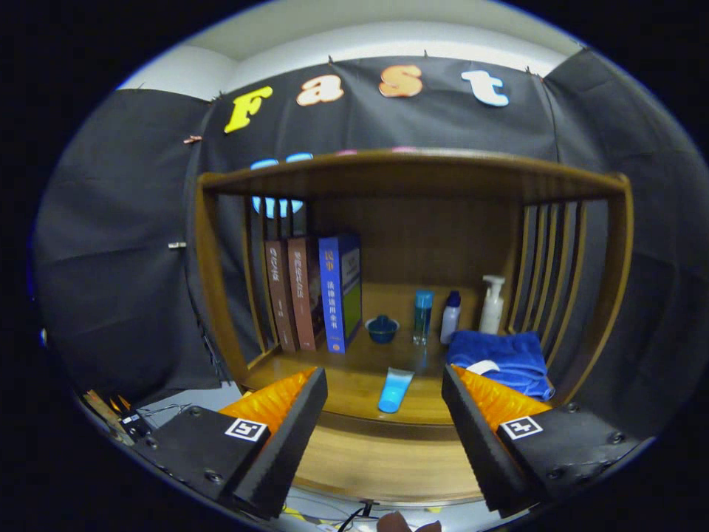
At what distance from the camera does the surface at (366, 113) appear? In mm, please.
The camera is 818 mm from the surface at (366, 113).
Straight-line distance, the surface at (204, 255) to the surface at (208, 247)? In mm, please.
It's about 15 mm.
Tell me the distance from the camera to the surface at (371, 378). In mm, please.
Maybe 397 mm.
What's the z-distance of the surface at (208, 247) from the camera? In mm, please.
I'd estimate 304 mm.
Distance between the surface at (459, 236) and the surface at (366, 113) please
In mm, please.
My estimate is 743 mm.
Determine the distance from the surface at (365, 102) to the surface at (371, 378). In mm, please.
About 1123 mm.
Which is farther from the spot the photo was taken from, the surface at (459, 236) or the surface at (204, 255)?
The surface at (459, 236) is the farther one.
the depth at the surface at (512, 304)? In mm, please.
The camera is 492 mm from the surface at (512, 304).
